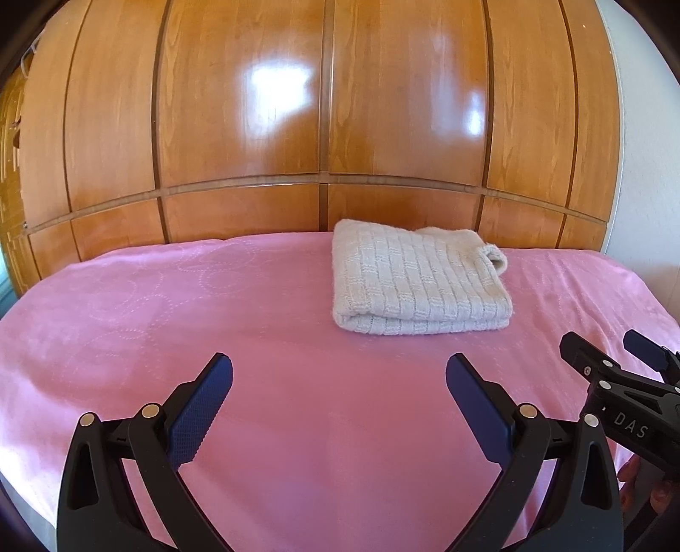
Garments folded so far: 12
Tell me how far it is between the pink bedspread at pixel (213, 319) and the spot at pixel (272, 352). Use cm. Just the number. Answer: 10.3
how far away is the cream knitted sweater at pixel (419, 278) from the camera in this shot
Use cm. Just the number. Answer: 29.3
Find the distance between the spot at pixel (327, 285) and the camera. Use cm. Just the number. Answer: 37.9
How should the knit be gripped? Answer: Gently, without snagging the yarn.
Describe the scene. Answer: A folded cream ribbed knit lies on a pink cover in front of glossy wooden panels. Black gripper jaws with dark blue pads reach in from the bottom, and part of another black gripper marked DAS is at the right, with a hand's fingers beside it.
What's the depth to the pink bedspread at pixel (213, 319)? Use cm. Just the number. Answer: 30.2
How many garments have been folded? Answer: 12 garments have been folded so far.
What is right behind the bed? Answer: Wooden paneling.
